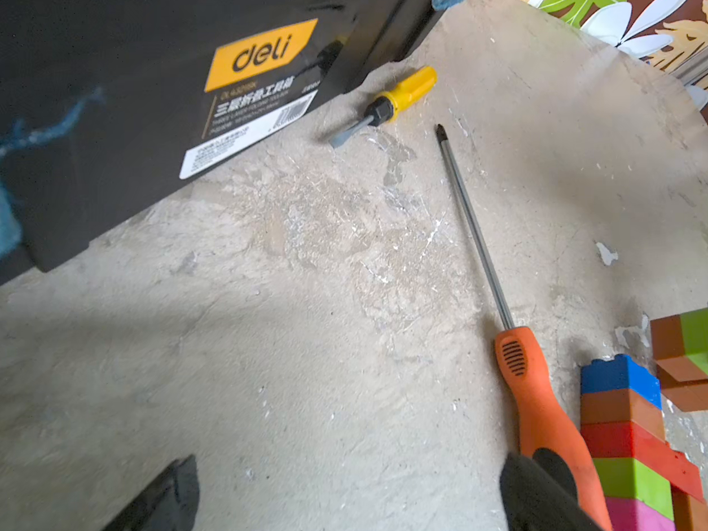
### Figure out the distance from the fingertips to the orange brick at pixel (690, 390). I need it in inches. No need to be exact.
About 12 inches.

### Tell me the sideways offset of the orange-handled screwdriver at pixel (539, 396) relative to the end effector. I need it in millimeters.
99 millimeters to the right to line up with the orange-handled screwdriver at pixel (539, 396).

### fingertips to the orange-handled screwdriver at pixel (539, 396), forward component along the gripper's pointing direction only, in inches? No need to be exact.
That'd be 4 inches.

